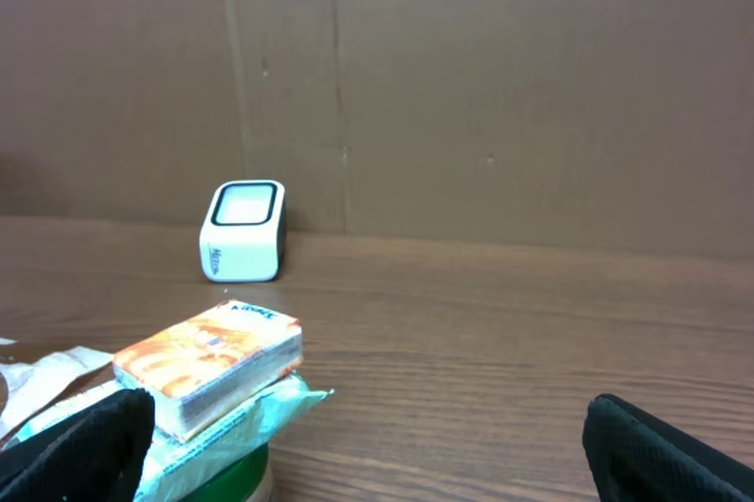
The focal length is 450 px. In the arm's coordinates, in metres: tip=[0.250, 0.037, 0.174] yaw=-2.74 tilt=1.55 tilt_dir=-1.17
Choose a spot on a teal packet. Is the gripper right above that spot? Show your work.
Teal packet: pixel (183, 465)
Going straight down, the gripper lands: below the image
Error right in the image ≈ -0.078 m
Error up in the image ≈ 0.057 m
Image right, in the arm's axes = (cos(yaw), sin(yaw)) = (cos(-2.74), sin(-2.74)) = (-0.920, -0.391)
Image up, in the arm's axes = (-sin(yaw), cos(yaw)) = (0.391, -0.920)
Move = error right * image right + error up * image up = -0.078 * (-0.920, -0.391) + 0.057 * (0.391, -0.920) = (0.094, -0.022) m
Goal = tip + move = (0.250, 0.037) + (0.094, -0.022) = (0.344, 0.015) m
Distance to move = sqrt(0.094^2 + (-0.022)^2) = 0.097 m
Lined up (within 0.02 m)? 0.097 >= 0.02, so no
